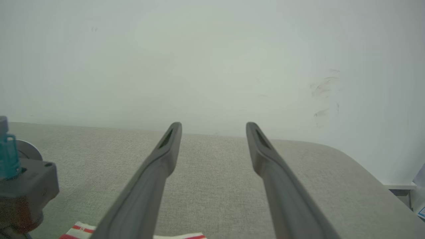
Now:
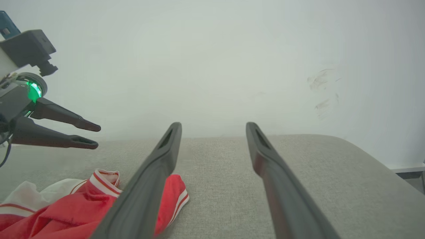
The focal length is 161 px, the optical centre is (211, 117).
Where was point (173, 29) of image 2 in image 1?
[177, 16]
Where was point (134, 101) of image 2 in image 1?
[128, 88]
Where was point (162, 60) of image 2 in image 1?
[162, 48]
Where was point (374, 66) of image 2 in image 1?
[378, 80]
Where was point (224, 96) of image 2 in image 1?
[223, 93]
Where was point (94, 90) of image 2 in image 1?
[87, 72]
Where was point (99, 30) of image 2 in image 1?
[98, 8]
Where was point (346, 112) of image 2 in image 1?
[345, 123]
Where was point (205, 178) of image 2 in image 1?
[194, 178]
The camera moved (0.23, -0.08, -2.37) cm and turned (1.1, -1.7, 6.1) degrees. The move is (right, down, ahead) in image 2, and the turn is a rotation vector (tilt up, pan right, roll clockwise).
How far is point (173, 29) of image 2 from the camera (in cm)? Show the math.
Same point in image 1: (177, 16)
Lens distortion: small
Without the rotation = (177, 16) rotated by (-1.1, 1.7, -6.1) degrees = (172, 25)
Disparity in y = 25 - 29 = -4 px, too small to triangulate
Depth by eye ~ 49.9 cm
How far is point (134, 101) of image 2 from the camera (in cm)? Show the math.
Same point in image 1: (128, 88)
Lens distortion: small
Without the rotation = (128, 88) rotated by (-1.1, 1.7, -6.1) degrees = (132, 100)
Disparity in x = 132 - 134 = -2 px, too small to triangulate
Depth by eye ~ 59.0 cm
